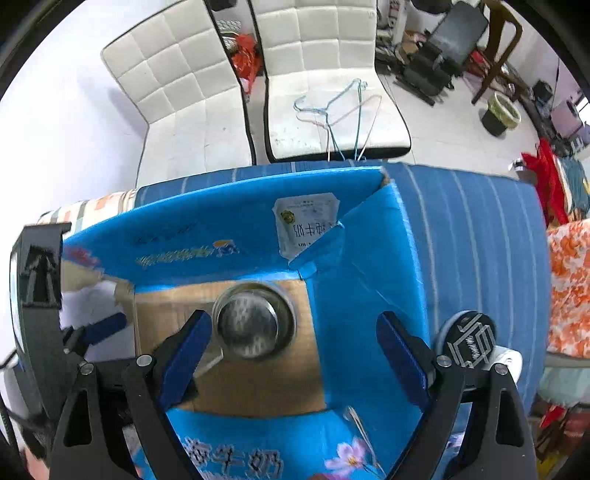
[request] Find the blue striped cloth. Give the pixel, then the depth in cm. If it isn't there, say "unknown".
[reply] column 471, row 236, 20.0 cm
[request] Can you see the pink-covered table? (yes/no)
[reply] no
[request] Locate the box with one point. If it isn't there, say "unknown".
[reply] column 353, row 280
